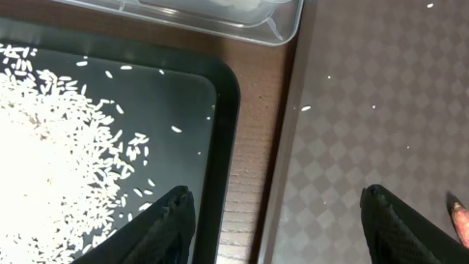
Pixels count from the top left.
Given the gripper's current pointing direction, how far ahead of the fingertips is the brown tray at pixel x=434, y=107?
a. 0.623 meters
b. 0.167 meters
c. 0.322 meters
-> b
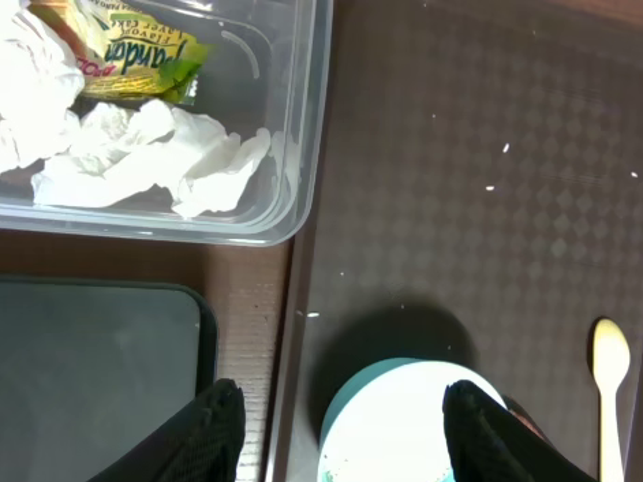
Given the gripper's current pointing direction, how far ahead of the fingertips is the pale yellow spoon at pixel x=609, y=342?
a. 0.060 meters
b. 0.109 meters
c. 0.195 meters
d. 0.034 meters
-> c
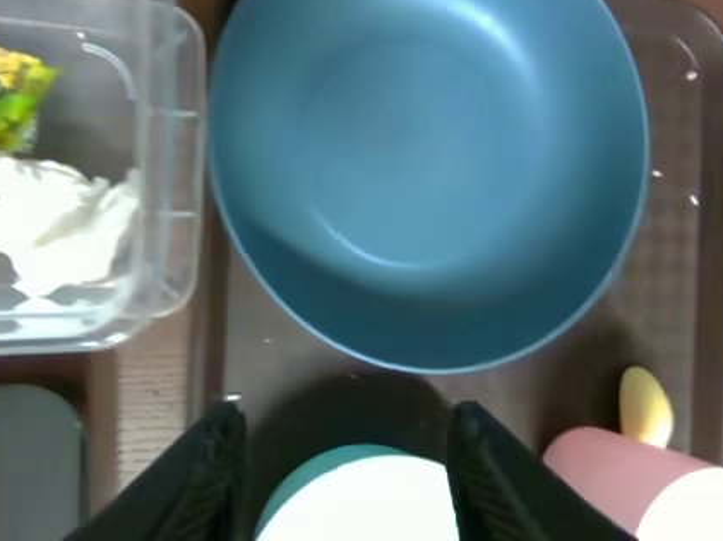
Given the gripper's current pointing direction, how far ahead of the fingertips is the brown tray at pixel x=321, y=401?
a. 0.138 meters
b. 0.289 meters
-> a
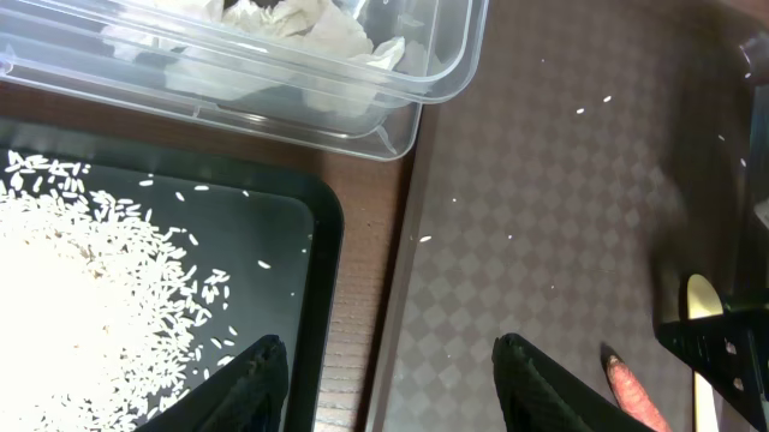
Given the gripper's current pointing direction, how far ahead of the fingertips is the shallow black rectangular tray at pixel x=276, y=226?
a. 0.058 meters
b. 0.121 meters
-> b
